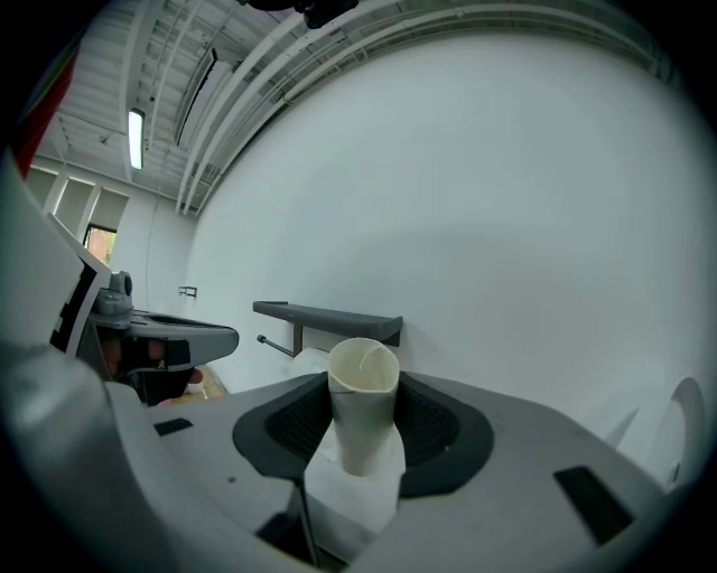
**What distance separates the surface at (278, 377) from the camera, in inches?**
15.5

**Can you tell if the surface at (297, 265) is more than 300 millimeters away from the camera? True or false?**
True.

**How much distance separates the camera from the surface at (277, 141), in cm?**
73.4

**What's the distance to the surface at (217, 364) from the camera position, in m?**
0.668

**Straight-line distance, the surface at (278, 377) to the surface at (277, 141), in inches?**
45.9

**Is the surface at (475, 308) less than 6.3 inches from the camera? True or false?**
False.

